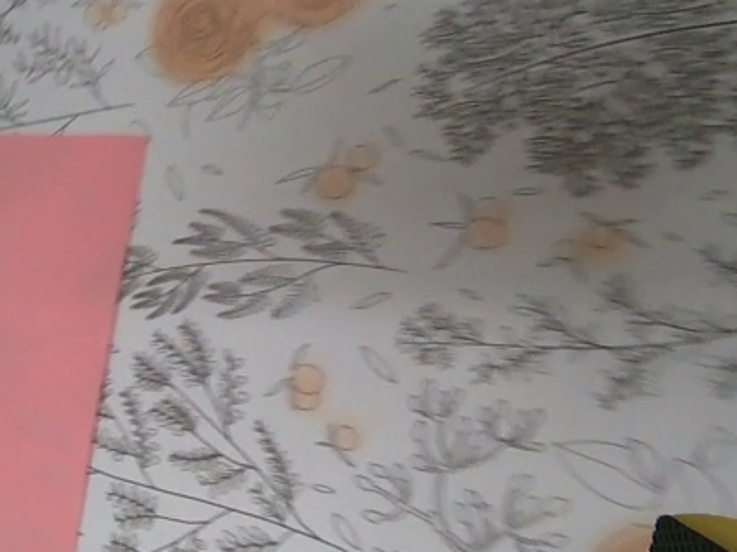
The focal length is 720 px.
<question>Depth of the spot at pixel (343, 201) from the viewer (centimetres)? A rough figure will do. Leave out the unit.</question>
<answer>22</answer>
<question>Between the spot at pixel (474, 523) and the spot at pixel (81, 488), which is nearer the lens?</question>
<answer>spot at pixel (474, 523)</answer>
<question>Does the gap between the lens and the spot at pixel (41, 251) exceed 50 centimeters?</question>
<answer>No</answer>
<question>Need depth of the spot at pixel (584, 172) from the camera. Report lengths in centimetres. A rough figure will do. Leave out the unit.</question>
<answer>20</answer>
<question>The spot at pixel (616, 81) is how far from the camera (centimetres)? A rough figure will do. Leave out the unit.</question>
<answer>21</answer>
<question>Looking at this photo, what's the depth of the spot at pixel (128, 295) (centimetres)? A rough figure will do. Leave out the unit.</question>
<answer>23</answer>
